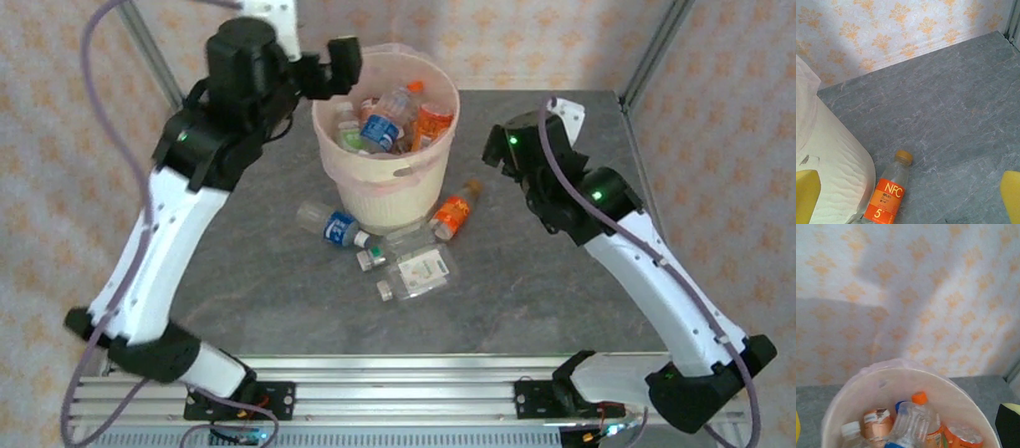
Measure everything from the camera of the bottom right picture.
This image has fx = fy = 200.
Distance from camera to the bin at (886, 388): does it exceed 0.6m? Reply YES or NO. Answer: NO
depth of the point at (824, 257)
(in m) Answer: 0.414m
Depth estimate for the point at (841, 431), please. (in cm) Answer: 31.2cm
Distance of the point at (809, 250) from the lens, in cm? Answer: 39.8cm
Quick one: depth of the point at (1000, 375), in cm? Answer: 91.6cm
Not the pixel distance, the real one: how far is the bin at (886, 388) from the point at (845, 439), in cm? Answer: 12.1cm
